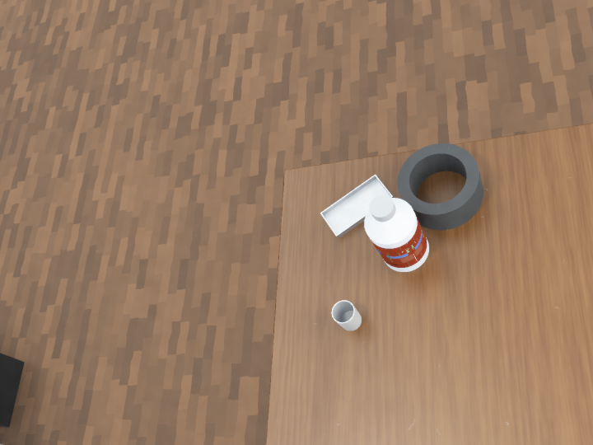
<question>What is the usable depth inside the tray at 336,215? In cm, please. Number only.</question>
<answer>0.8</answer>
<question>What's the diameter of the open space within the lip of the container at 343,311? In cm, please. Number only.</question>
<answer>2.9</answer>
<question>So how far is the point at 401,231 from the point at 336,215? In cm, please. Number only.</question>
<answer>17.5</answer>
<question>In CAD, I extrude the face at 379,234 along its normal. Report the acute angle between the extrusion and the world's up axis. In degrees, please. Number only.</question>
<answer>54</answer>
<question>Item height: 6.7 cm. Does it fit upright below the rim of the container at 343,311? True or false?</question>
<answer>false</answer>
